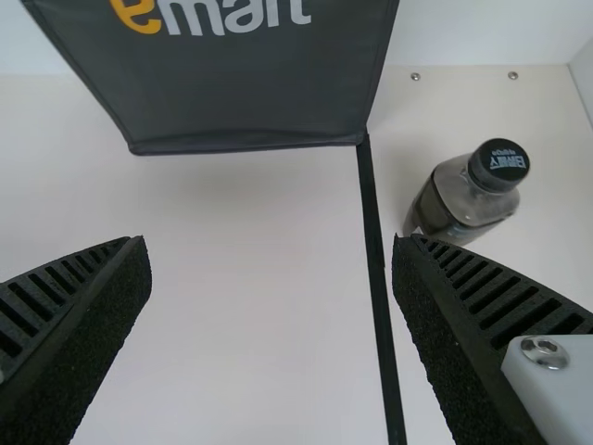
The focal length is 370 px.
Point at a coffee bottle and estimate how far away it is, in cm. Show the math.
Pixel: (468, 193)
Edge pixels: (447, 160), (488, 229)
Size in the image = √((488 - 447)² + (229 - 160)²) = 80 px
Actual size ≈ 6.7 cm
Distance = focal length × actual size / size in the image = 370 × 6.7 / 80 = 31.0 cm
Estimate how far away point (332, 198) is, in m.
0.438
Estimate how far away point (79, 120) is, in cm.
47.7
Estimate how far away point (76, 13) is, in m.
0.278
